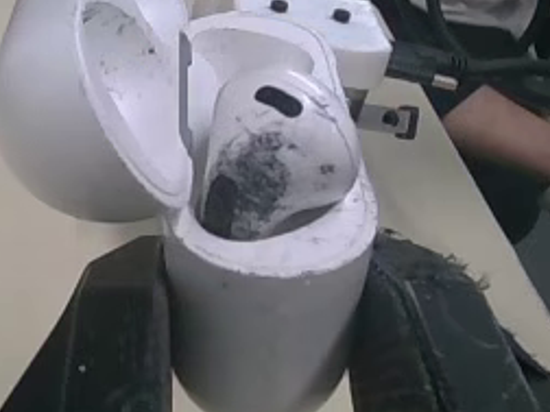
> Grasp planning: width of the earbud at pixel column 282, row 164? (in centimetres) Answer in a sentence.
From the image, the width of the earbud at pixel column 282, row 164 is estimated at 1.4 cm.
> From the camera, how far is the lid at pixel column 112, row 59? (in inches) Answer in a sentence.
In camera coordinates, the lid at pixel column 112, row 59 has a depth of 3.4 in.
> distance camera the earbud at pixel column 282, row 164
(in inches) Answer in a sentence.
The earbud at pixel column 282, row 164 has a depth from the camera of 3.1 in.
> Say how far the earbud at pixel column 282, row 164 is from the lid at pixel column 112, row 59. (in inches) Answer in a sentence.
The lid at pixel column 112, row 59 lies at a distance from the earbud at pixel column 282, row 164 of about 0.8 in.
